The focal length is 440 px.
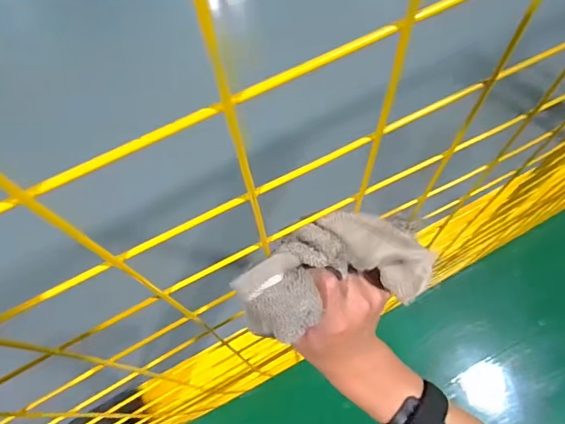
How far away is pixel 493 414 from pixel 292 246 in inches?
54.71

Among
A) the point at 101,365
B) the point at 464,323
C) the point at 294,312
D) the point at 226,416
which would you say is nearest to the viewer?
the point at 294,312

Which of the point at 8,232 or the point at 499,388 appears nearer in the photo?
the point at 8,232

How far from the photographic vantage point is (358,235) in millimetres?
290

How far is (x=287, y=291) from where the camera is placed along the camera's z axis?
27.8 cm

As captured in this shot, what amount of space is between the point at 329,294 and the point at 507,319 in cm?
123.1

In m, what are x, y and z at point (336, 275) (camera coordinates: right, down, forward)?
(0.039, 0.046, 0.317)

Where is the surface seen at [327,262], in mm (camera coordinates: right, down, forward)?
(31, 35, 308)

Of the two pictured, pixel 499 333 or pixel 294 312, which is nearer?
pixel 294 312

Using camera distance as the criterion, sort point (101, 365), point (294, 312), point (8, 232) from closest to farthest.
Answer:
point (294, 312), point (101, 365), point (8, 232)

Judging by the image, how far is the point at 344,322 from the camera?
1.042 feet

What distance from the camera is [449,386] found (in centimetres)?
141.1

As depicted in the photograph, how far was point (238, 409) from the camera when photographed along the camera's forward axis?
4.166 ft

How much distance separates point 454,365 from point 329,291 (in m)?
1.286

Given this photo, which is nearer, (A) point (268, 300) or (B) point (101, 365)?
(A) point (268, 300)

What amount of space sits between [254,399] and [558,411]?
2.878ft

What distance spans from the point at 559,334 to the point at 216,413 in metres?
1.011

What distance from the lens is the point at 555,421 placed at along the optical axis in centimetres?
127.4

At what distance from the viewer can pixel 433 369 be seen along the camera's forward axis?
141.4 centimetres

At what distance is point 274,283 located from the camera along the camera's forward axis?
0.276m

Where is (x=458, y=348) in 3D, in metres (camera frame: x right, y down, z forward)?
(0.556, 0.433, 1.399)

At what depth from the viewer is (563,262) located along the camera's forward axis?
1.369 m

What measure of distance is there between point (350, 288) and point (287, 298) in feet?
0.236
